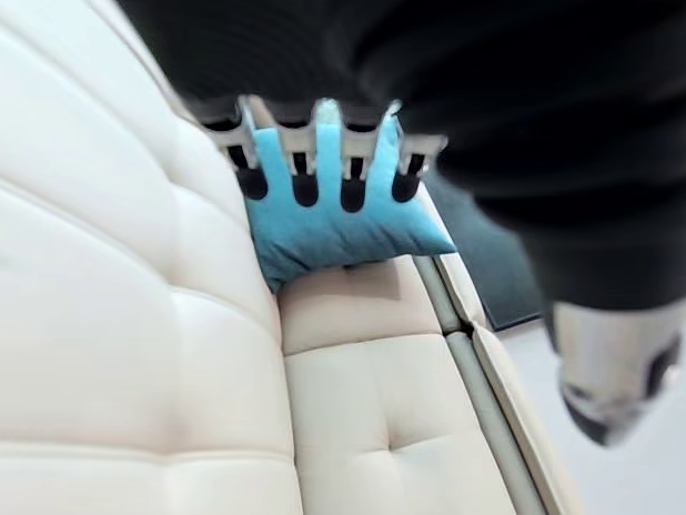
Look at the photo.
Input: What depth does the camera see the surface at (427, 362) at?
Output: About 24.9 inches.
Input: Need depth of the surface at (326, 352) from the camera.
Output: Around 23.9 inches.
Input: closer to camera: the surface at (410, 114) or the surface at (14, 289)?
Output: The surface at (410, 114).
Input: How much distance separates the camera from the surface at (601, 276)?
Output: The depth is 2.9 inches.
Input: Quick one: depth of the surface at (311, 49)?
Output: Approximately 2.6 inches.
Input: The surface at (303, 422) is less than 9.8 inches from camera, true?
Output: no
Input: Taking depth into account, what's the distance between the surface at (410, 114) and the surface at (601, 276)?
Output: It's about 2.2 inches.
